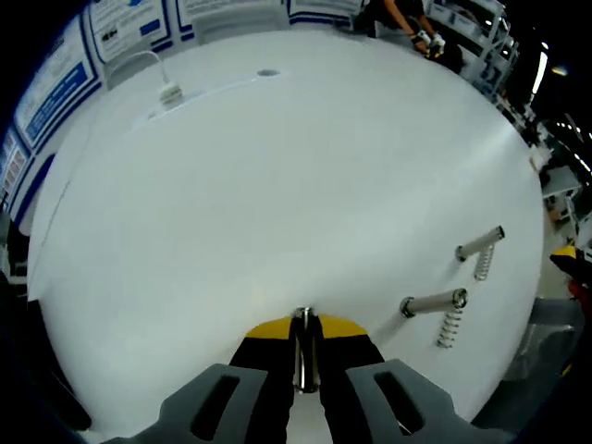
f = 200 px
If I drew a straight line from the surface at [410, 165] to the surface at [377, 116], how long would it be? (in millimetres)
That's roughly 95 mm.
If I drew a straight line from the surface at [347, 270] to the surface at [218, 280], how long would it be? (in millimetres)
That's roughly 95 mm.
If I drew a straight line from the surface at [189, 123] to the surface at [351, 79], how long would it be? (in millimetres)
That's roughly 293 mm.
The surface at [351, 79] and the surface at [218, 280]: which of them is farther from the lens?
the surface at [351, 79]
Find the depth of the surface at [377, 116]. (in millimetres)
Roughly 231 mm from the viewpoint.
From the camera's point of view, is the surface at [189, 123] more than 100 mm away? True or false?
true
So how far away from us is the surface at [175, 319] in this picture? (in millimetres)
It's 115 mm away.
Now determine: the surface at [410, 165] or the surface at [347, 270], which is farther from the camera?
The farther one is the surface at [410, 165].
